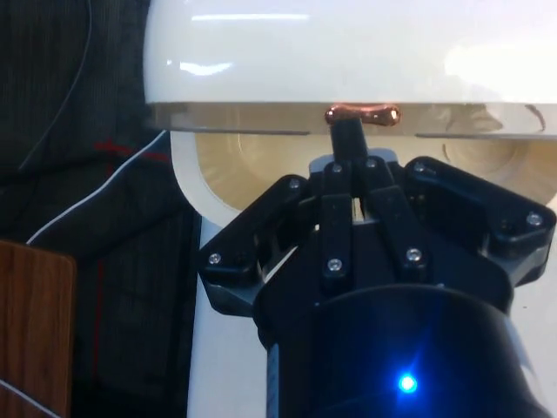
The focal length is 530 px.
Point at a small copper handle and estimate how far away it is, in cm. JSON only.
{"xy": [384, 115], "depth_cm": 30.4}
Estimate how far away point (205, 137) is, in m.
0.483
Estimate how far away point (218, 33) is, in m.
0.317
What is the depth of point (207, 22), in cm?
31.9
